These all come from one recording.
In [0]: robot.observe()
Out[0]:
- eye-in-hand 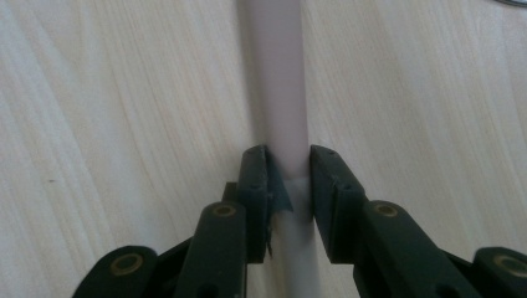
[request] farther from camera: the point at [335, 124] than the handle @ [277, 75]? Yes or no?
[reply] yes
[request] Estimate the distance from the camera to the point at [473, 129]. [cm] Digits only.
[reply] 12.6
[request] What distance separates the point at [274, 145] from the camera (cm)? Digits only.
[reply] 9.1
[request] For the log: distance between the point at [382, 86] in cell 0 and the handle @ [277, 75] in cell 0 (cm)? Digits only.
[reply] 5.8
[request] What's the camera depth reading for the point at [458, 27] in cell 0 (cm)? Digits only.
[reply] 12.6
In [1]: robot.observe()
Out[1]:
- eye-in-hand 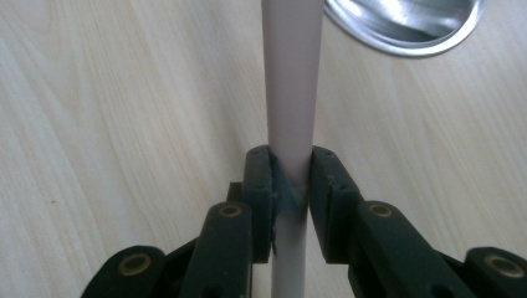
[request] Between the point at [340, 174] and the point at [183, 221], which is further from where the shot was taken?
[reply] point at [183, 221]
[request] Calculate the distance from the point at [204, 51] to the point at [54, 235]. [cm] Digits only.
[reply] 12.3
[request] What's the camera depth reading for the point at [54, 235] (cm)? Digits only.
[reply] 13.1
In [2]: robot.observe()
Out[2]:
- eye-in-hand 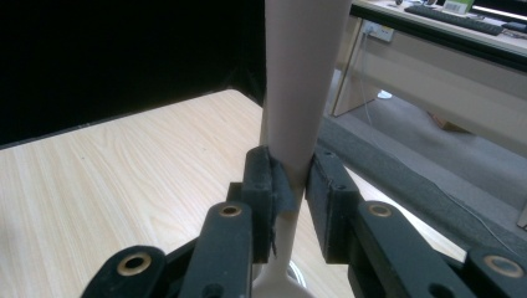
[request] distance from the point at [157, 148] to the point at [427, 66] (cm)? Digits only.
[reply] 164.6
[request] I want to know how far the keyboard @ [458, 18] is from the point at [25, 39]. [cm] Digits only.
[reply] 198.9
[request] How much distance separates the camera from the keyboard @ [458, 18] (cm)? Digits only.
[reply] 155.9
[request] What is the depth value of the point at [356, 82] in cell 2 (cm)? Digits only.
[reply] 210.1
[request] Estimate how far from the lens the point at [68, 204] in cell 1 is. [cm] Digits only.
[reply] 13.4
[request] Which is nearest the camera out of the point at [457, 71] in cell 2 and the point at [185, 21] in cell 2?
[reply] point at [185, 21] in cell 2
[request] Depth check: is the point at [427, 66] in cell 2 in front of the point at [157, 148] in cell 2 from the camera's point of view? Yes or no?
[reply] no
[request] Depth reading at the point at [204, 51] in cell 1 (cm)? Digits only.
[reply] 15.8
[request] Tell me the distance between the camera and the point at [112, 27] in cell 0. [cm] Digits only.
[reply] 10.8
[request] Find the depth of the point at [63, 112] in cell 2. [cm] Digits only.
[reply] 64.0
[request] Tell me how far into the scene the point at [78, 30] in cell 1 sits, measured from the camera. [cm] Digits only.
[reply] 14.7
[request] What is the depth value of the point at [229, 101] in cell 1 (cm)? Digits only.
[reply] 15.6
